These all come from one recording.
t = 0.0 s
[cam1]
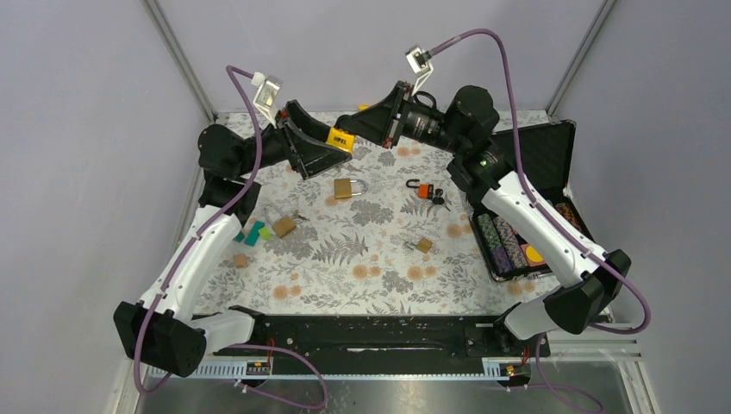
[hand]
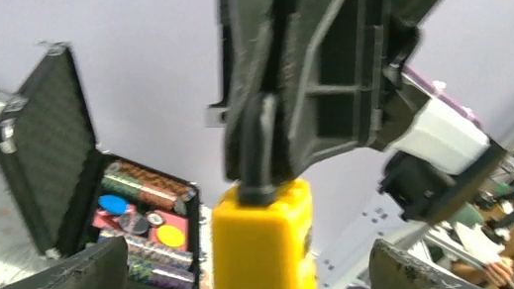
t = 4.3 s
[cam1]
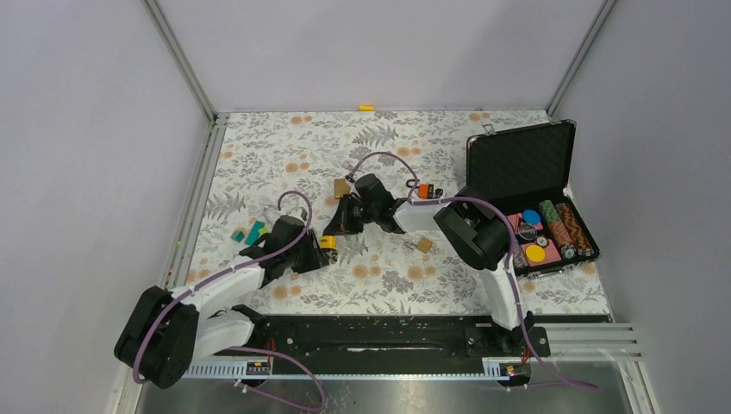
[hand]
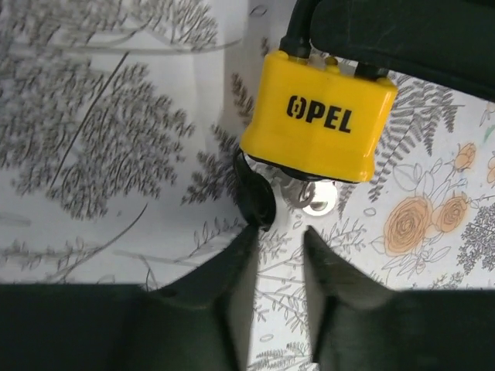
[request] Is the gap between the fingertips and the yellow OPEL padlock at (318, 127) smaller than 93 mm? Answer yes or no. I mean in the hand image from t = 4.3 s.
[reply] Yes
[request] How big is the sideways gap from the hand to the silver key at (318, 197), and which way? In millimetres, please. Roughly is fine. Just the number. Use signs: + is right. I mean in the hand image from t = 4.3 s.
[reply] 19
